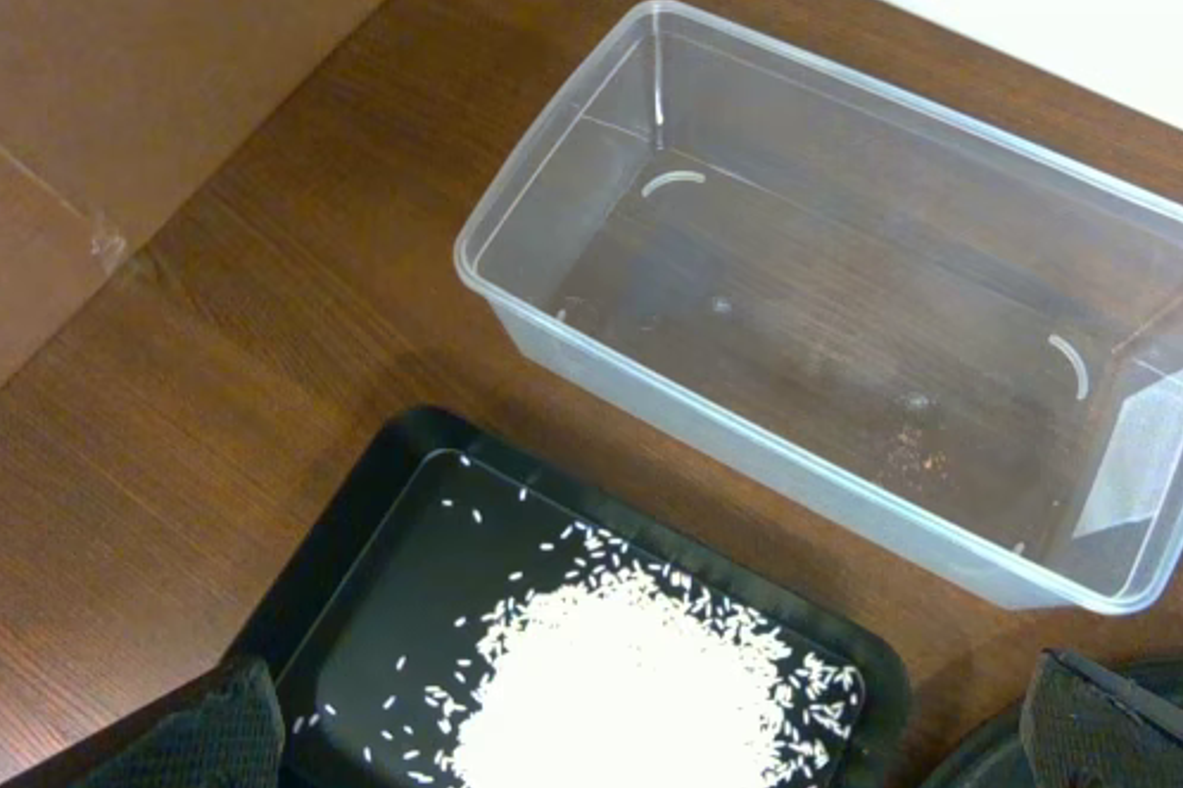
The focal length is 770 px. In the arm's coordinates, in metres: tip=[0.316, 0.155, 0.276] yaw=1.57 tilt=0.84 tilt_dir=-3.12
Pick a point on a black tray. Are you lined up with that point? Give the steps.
Black tray: at (348, 613)
Going straight down, the gripper lands at: (669, 720)
Offset right in the picture ≈ -0.159 m
Offset up in the picture ≈ 0.049 m
Picture right, in the arm's axes = (cos(yaw), sin(yaw)) = (cos(1.57), sin(1.57)) = (0.001, 1.000)
Picture up, in the arm's axes = (-sin(yaw), cos(yaw)) = (-1.000, 0.001)
Move = offset right × picture right + offset up × picture up = -0.159 × (0.001, 1.000) + 0.049 × (-1.000, 0.001) = (-0.049, -0.159) m
Goal = tip + move = (0.316, 0.155) + (-0.049, -0.159) = (0.267, -0.004) m
Distance to move = √((-0.049)² + (-0.159)²) = 0.166 m
Lined up (within 0.02 m)? 0.166 ≥ 0.02, so no
